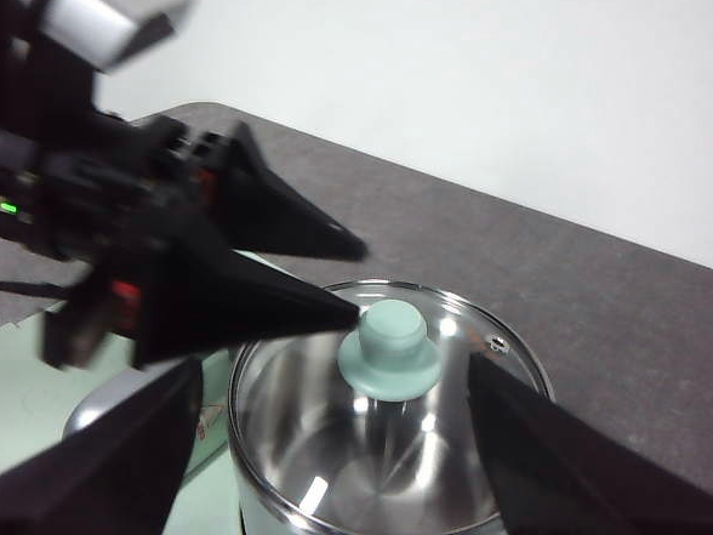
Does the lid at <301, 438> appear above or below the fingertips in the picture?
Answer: below
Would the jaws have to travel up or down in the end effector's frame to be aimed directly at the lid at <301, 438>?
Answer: down
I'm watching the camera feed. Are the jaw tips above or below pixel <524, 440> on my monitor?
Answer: above
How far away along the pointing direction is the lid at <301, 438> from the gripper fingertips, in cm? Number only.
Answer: 13.8
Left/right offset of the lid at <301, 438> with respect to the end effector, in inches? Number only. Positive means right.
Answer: -0.7
